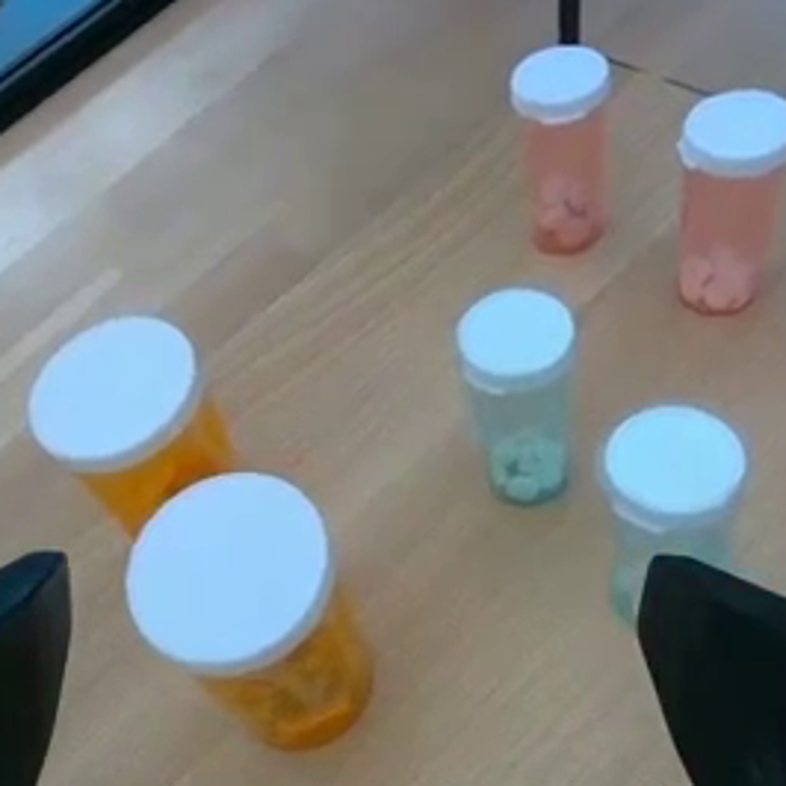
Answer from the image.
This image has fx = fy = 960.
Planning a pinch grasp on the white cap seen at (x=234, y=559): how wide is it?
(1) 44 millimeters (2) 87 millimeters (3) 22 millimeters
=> 1
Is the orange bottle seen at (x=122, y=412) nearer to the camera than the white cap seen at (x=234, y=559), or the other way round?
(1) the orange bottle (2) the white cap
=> 2
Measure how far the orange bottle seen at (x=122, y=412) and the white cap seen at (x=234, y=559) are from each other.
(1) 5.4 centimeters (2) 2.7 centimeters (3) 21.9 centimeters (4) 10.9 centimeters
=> 1
